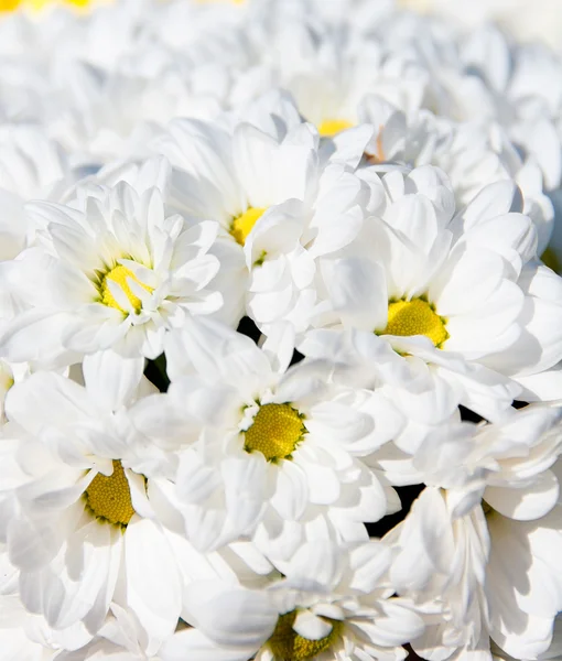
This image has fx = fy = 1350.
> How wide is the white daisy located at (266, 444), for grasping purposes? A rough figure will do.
55mm.
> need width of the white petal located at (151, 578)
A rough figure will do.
12mm.
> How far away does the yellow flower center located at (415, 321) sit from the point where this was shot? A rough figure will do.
322mm.
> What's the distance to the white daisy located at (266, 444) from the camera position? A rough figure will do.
308mm.
